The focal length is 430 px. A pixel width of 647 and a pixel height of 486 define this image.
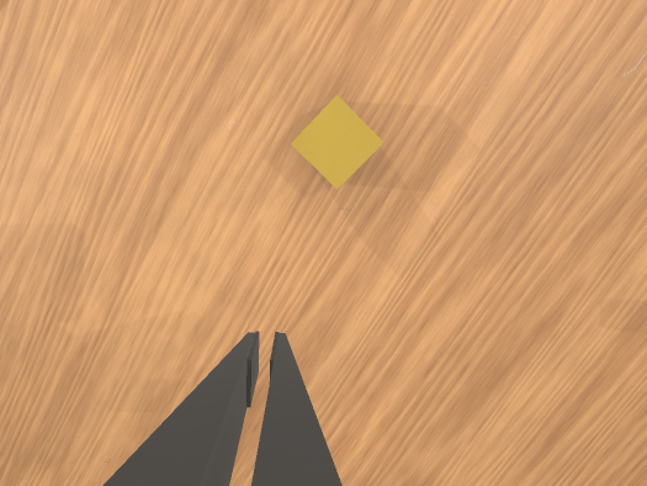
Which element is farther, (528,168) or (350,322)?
(350,322)

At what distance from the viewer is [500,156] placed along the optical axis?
21.2 centimetres

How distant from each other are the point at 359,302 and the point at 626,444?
0.167 m

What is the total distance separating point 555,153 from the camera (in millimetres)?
211

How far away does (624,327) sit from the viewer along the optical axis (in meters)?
0.230

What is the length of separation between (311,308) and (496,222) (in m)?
0.104

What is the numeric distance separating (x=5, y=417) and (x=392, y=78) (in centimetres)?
29.5

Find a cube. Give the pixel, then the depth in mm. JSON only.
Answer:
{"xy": [337, 142], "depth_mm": 185}

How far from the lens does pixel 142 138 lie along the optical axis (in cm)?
21.5

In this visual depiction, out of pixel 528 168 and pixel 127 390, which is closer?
pixel 528 168

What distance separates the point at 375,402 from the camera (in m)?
0.245

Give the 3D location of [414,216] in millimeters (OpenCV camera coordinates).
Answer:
(46, -13, 220)

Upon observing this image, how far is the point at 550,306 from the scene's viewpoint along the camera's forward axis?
22.8cm

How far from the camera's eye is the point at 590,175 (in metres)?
0.213

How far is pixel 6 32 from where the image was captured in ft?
0.675

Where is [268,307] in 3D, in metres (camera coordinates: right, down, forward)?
(-0.030, 0.035, 0.234)

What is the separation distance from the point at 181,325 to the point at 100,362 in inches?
2.17
